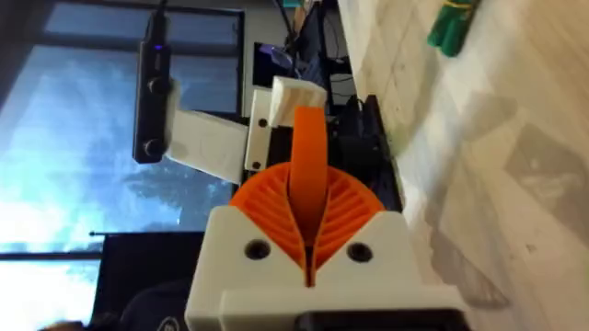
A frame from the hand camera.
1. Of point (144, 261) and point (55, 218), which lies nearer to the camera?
point (144, 261)
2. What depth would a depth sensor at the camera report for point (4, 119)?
roughly 1.77 m
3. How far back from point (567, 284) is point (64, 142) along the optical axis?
roughly 1.56 m
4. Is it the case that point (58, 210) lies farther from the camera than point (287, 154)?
yes
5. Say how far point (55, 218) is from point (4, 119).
roughly 0.64 m
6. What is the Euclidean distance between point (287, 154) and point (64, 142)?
roughly 1.88 m
